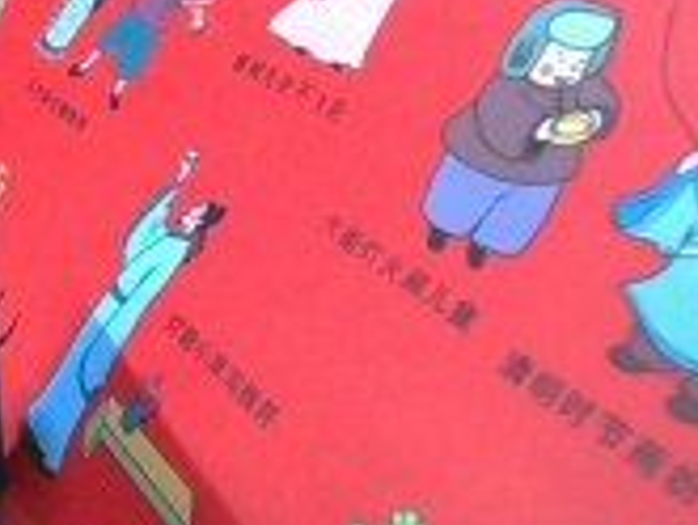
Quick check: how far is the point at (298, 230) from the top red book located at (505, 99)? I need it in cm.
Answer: 2.6cm.
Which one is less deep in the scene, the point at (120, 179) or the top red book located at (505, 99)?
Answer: The top red book located at (505, 99).
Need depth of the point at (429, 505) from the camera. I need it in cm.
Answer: 6.5cm.
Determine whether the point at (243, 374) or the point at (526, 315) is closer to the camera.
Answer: The point at (526, 315).
